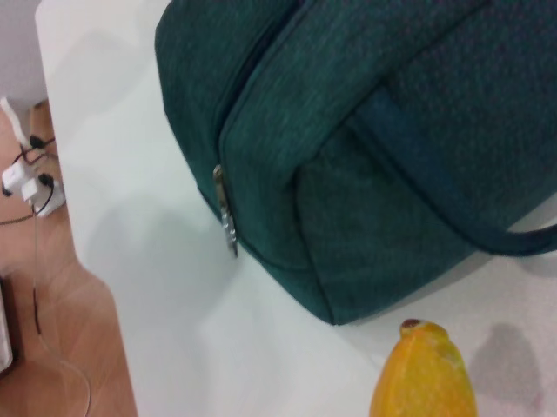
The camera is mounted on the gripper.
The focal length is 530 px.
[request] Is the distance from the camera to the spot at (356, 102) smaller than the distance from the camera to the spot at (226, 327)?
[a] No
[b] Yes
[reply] [b] Yes
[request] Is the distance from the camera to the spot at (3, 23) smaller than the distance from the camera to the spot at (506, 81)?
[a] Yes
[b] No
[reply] [b] No
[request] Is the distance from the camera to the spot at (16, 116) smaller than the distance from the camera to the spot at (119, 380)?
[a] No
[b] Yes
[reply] [a] No
